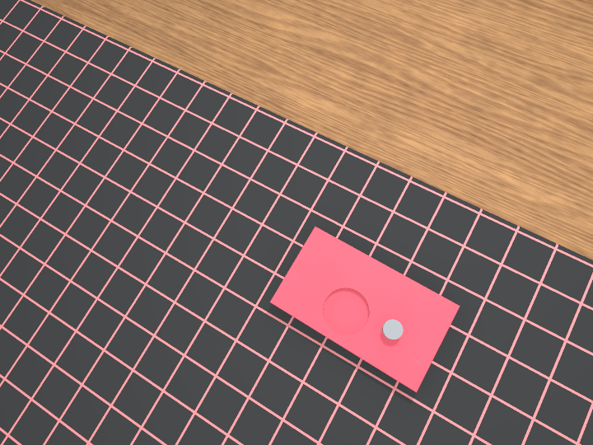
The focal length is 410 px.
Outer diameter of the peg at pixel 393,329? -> 1.9 cm
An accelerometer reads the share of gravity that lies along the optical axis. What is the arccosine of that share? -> 16°
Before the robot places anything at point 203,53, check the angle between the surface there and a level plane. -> 0°
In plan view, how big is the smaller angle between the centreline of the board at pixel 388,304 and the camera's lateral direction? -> 31°
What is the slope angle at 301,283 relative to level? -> 0°
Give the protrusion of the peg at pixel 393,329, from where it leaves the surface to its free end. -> 0.8 cm
